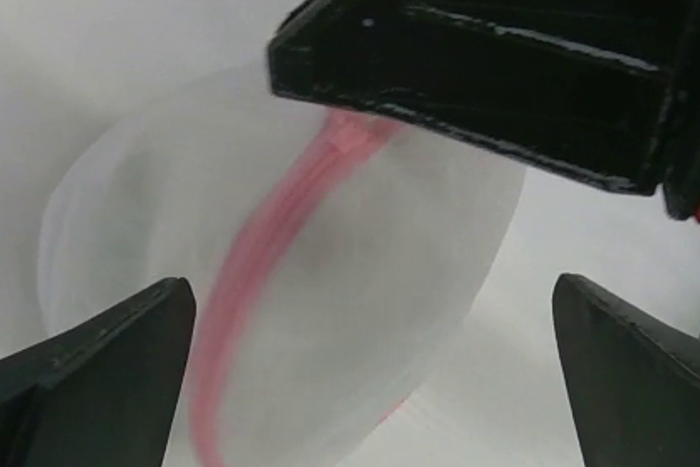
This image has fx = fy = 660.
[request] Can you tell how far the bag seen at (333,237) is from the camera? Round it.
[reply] About 0.32m
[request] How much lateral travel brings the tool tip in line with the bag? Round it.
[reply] 0.02m left
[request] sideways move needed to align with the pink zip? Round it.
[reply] 0.01m left
